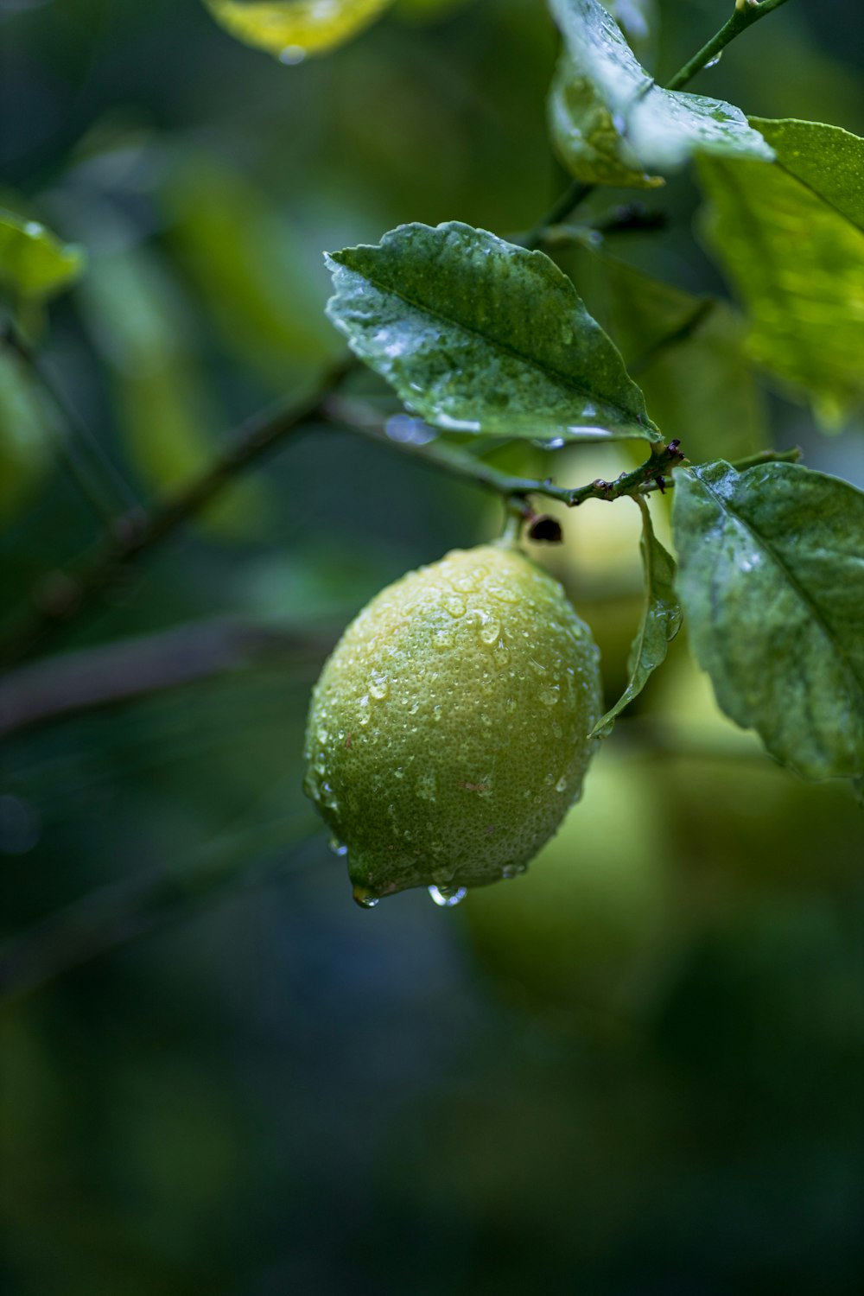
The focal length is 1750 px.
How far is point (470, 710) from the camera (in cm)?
33.4
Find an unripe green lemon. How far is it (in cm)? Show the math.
Pixel: (452, 723)
Opposite edges: (372, 902), (522, 552)
Size in pixels = √((522 - 372)² + (902 - 552)²) = 381 px
Real size ≈ 7.4 cm
Depth = focal length × real size / size in pixels = 1750 × 7.4 / 381 = 34.0 cm
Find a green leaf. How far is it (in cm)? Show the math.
Pixel: (483, 336)
Opposite edges: (328, 258), (657, 432)
Size in pixels = √((657 - 328)² + (432 - 258)²) = 372 px
Real size ≈ 7.0 cm
Depth = focal length × real size / size in pixels = 1750 × 7.0 / 372 = 32.9 cm
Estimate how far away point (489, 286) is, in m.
0.327
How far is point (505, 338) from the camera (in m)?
0.328
